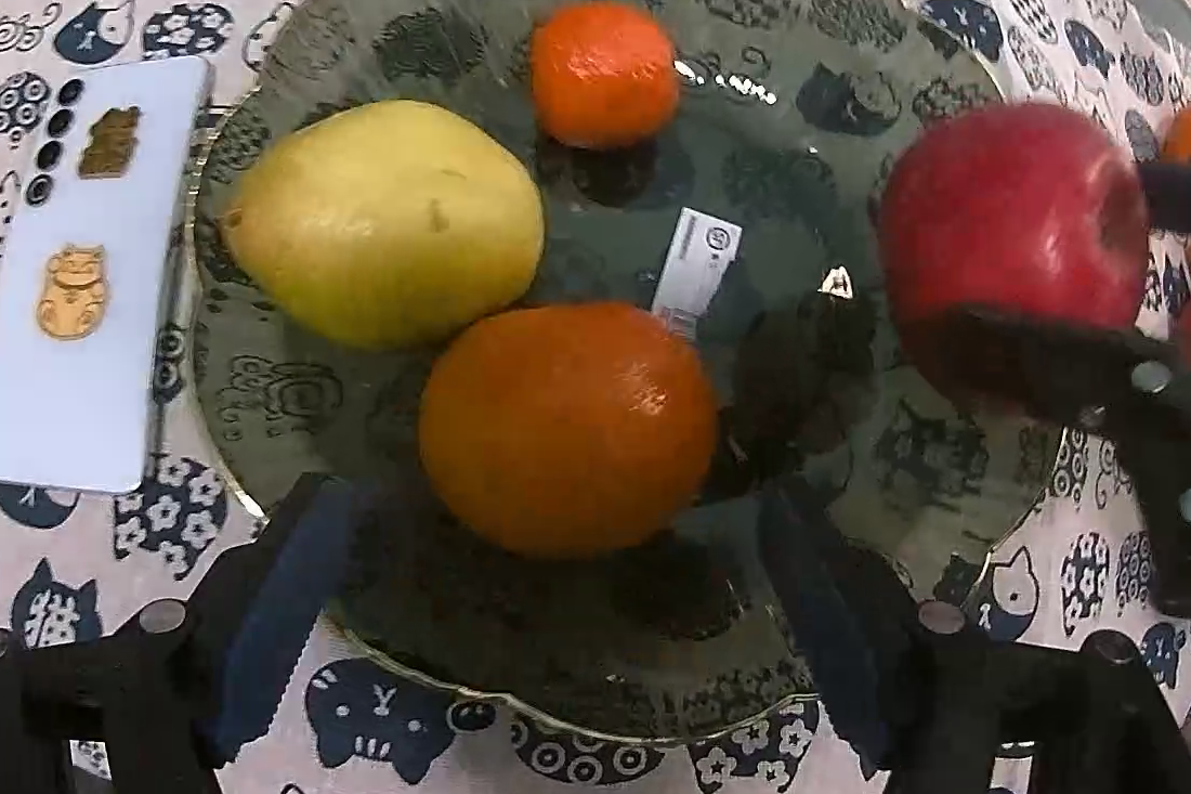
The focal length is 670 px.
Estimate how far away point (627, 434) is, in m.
0.129
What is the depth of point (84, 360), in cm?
17.2
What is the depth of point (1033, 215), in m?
0.102
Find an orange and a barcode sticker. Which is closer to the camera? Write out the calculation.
Orange: pixel (567, 422), depth ≈ 12.8 cm
Barcode sticker: pixel (701, 251), depth ≈ 20.5 cm
Depths: 12.8 < 20.5
Closer: orange
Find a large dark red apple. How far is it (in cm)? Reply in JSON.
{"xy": [1013, 207], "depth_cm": 10.5}
